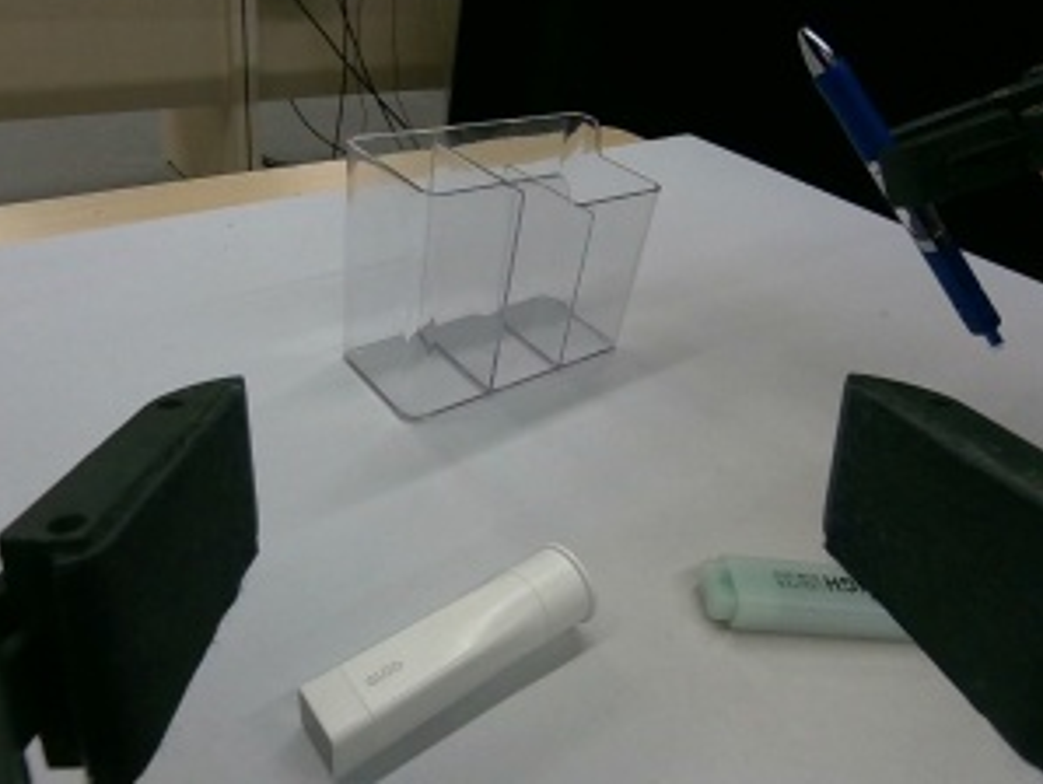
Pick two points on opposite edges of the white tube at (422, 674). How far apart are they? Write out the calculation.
Real span ≈ 8.9 cm
Opposite edges: (314, 740), (587, 576)
Span in the image = √((587 − 314)² + (740 − 576)²) = 318 px
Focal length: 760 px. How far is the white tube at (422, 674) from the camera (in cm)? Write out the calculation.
Distance from the camera = focal length × real span ÷ span in the image = 760 × 8.9 ÷ 318 = 21.3 cm
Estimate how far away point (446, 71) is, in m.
1.929
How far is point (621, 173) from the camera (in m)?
0.350
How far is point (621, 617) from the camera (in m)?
0.247
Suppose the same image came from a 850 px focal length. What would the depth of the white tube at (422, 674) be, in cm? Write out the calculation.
Distance from the camera = focal length × real span ÷ span in the image = 850 × 8.9 ÷ 318 = 23.8 cm
